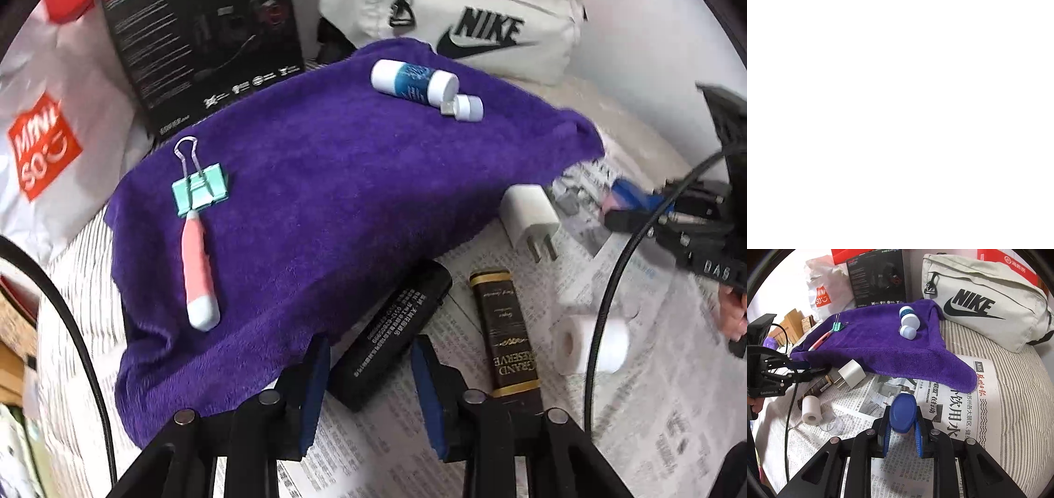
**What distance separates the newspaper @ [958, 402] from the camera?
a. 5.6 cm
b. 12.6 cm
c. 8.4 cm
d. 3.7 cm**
b

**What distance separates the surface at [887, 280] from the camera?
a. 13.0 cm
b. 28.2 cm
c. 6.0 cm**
b

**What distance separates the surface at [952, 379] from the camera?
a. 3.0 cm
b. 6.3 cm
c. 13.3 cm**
c

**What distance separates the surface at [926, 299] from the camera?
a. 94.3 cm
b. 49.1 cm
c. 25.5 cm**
c

